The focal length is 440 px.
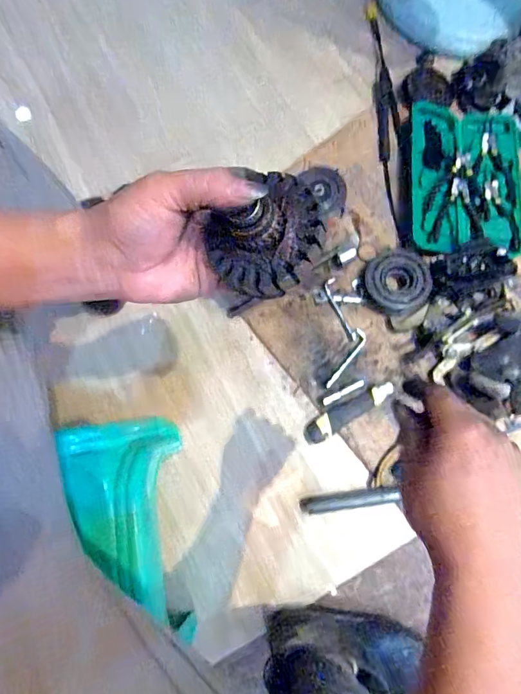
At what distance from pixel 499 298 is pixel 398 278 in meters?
0.187

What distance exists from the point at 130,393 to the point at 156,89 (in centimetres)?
70.8

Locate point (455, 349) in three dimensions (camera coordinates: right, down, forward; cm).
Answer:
(32.4, 0.5, 73.3)

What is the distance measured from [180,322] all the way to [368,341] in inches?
13.07

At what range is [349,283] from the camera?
79.7 centimetres

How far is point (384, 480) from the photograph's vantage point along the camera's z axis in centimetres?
71.0

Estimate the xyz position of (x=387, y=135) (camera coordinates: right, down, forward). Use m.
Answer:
(0.248, -0.413, 0.863)

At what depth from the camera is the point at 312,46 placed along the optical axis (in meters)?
0.884

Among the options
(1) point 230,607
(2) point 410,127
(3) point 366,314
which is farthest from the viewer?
(2) point 410,127

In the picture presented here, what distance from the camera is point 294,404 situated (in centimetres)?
75.0

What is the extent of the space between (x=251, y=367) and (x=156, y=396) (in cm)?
17.3

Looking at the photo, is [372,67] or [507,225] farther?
[372,67]

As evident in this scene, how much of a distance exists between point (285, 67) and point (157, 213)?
816mm

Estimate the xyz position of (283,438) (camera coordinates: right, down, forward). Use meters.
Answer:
(0.039, 0.153, 0.738)

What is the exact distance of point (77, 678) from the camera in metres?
0.322

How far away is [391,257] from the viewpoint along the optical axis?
76.7cm

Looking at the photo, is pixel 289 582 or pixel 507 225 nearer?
pixel 289 582

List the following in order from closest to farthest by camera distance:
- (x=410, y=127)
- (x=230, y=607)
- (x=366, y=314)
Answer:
(x=230, y=607)
(x=366, y=314)
(x=410, y=127)

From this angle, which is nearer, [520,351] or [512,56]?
[520,351]

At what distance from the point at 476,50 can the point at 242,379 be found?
824 mm

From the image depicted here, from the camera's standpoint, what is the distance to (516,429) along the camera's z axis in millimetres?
728

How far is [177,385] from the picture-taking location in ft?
2.549

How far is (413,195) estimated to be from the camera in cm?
81.9
